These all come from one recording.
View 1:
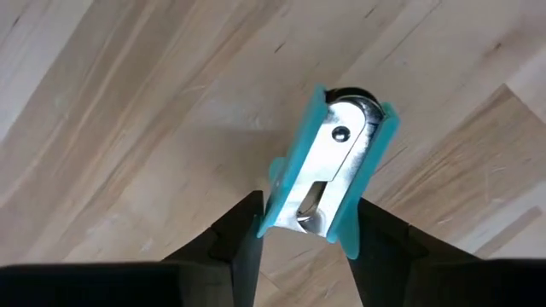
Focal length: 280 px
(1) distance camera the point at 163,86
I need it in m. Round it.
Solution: About 0.11 m
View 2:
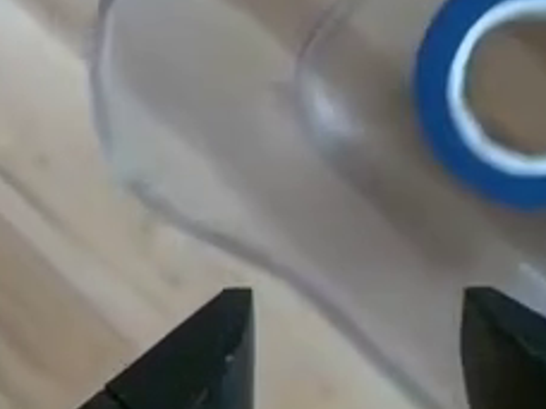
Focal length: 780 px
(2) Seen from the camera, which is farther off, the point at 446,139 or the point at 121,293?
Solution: The point at 121,293
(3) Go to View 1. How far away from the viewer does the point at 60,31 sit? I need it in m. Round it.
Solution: About 0.11 m
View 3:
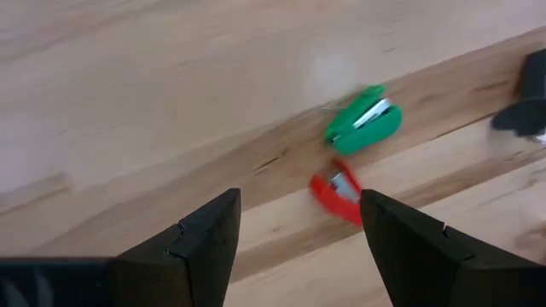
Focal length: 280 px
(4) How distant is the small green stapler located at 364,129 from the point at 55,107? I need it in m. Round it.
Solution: About 0.15 m
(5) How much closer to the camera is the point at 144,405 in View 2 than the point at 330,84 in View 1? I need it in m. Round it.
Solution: 0.03 m
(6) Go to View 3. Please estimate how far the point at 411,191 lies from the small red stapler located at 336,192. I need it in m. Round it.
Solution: About 0.06 m
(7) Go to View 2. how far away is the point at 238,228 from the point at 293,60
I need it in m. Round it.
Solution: About 0.05 m
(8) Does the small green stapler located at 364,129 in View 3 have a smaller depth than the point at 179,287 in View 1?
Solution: No
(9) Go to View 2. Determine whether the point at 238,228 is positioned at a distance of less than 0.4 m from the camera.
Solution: Yes
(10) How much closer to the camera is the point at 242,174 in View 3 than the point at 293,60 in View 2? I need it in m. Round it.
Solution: 0.07 m
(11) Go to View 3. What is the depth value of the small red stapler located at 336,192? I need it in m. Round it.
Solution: About 0.15 m
